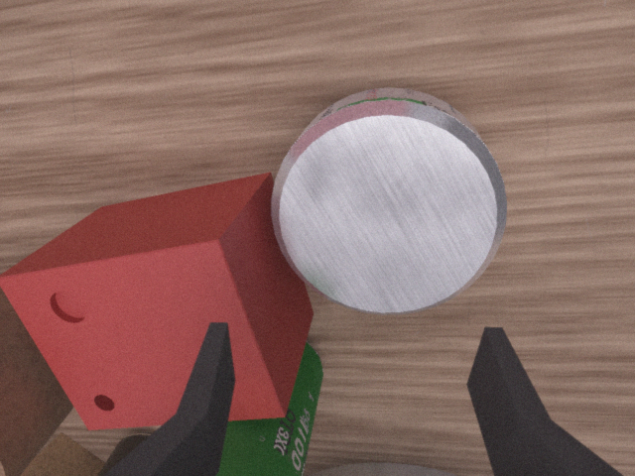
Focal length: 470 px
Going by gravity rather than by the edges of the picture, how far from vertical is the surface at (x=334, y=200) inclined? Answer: 90 deg
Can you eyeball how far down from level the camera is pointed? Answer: 62 deg
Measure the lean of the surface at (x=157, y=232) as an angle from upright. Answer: 0 deg
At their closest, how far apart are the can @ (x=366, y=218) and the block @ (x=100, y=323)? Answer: 0.005m
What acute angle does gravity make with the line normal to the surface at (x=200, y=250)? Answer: 1 deg
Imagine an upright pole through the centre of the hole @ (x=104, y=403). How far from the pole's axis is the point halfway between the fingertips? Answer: 0.117m
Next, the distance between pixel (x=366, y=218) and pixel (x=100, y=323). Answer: 0.102m
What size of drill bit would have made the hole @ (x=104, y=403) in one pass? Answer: 0.009m
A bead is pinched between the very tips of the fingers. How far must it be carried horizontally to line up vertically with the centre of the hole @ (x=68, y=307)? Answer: 0.105m
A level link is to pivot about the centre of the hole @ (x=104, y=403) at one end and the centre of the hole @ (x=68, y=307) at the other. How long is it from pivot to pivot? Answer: 0.046m
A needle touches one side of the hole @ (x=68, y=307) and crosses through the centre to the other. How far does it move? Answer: 0.014m
